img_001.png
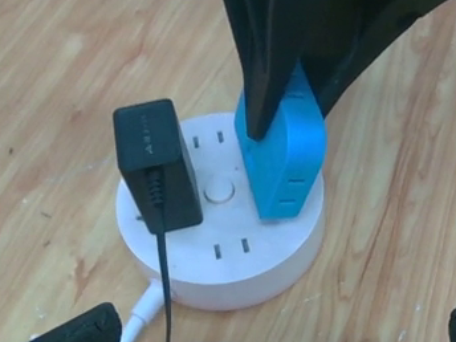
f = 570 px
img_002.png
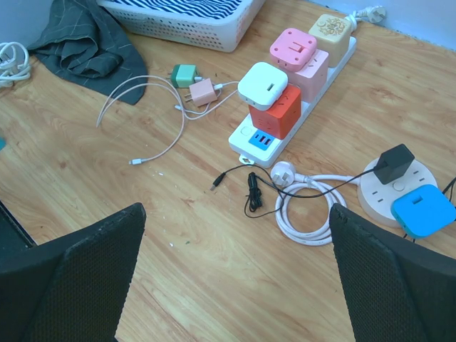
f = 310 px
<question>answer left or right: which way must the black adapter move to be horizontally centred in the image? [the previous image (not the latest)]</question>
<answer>Right</answer>
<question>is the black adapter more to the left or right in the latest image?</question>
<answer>Right</answer>
